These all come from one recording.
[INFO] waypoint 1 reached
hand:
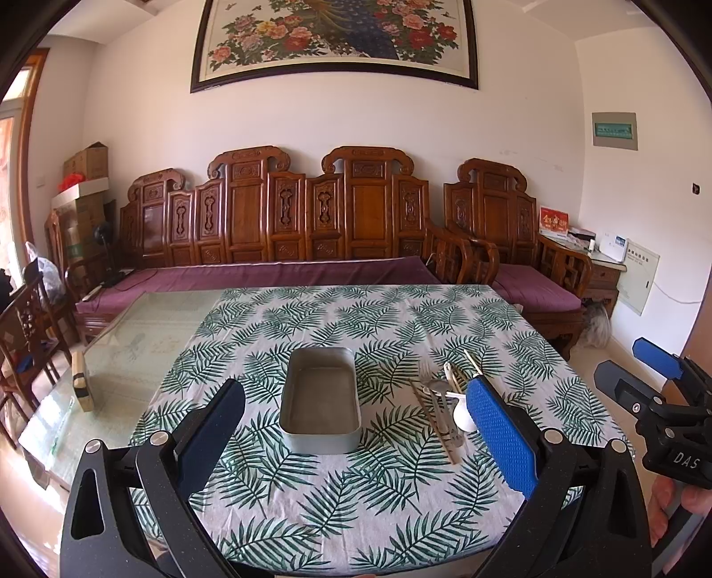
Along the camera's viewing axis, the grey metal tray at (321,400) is nineteen inches out.
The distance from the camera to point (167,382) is nineteen inches.
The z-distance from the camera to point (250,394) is nineteen inches.
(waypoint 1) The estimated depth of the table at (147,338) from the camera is twenty-four inches.
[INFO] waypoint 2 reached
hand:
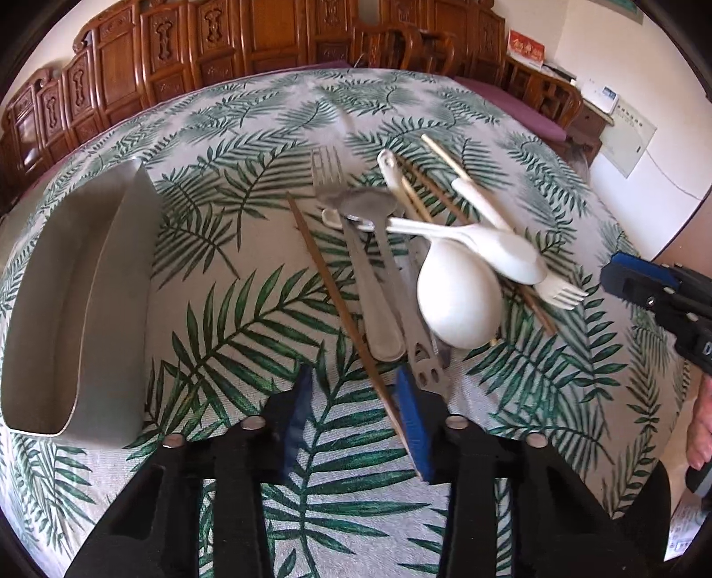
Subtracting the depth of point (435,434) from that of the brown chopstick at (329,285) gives three inches.
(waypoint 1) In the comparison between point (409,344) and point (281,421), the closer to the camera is point (281,421).
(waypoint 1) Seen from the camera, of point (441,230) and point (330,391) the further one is point (441,230).
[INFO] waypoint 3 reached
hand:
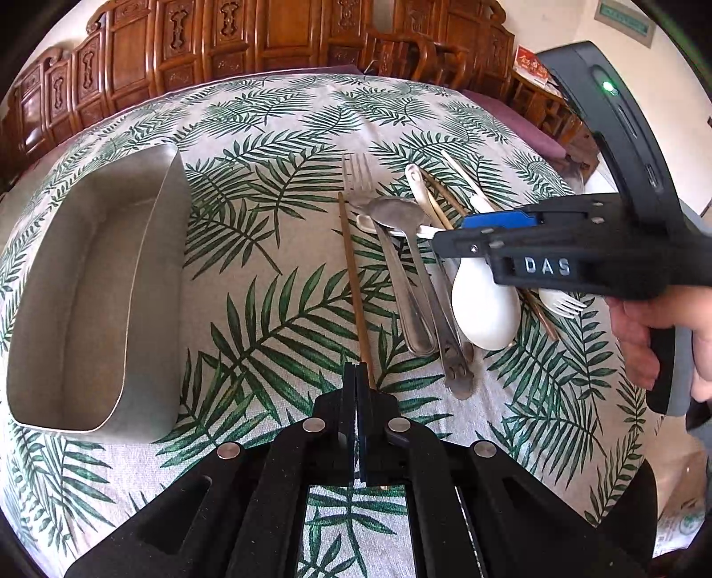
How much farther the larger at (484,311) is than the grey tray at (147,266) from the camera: two inches.
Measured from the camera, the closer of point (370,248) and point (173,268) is point (173,268).
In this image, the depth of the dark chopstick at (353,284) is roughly seven inches.
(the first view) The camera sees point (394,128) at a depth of fifty-four inches.
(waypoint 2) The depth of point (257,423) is three inches.
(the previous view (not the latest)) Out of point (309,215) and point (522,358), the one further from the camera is point (309,215).
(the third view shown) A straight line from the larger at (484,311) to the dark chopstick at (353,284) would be three inches long.
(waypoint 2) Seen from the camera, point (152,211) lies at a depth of six inches.
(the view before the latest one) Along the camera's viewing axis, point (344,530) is four inches out.
